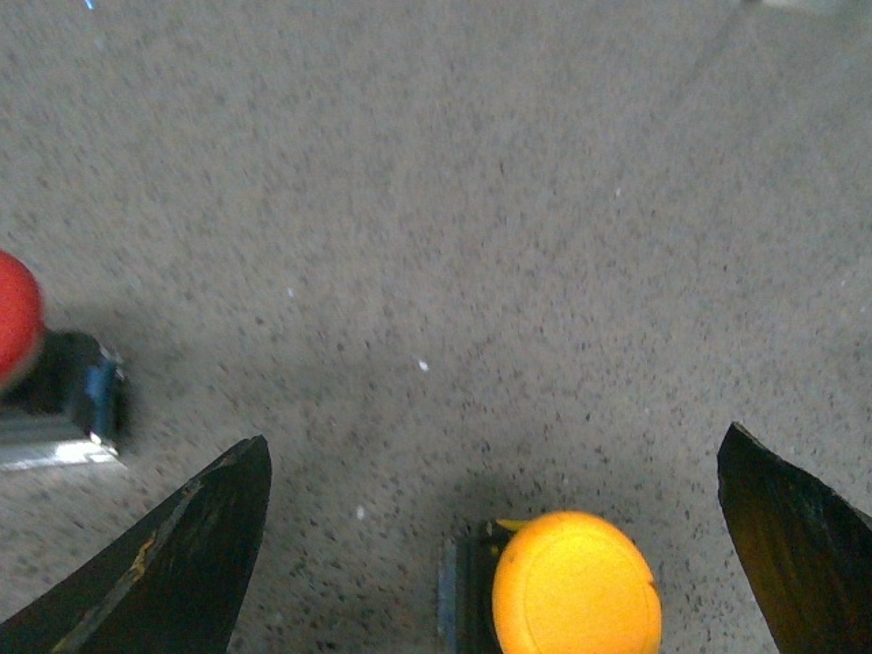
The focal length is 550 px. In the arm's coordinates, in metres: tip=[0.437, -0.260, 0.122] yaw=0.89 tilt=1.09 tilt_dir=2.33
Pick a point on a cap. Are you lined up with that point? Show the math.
Cap: pixel (575, 587)
Going straight down, the gripper lands at: (389, 539)
Offset right in the picture ≈ 0.018 m
Offset up in the picture ≈ -0.023 m
Picture right, in the arm's axes = (cos(yaw), sin(yaw)) = (cos(0.89), sin(0.89)) = (0.629, 0.777)
Picture up, in the arm's axes = (-sin(yaw), cos(yaw)) = (-0.777, 0.629)
Move = offset right × picture right + offset up × picture up = 0.018 × (0.629, 0.777) + (-0.023) × (-0.777, 0.629) = (0.029, 0.000) m
Goal = tip + move = (0.437, -0.260) + (0.029, 0.000) = (0.466, -0.260) m
Distance to move = √(0.029² + 0.000²) = 0.029 m
Lined up (within 0.02 m)? 0.029 ≥ 0.02, so no
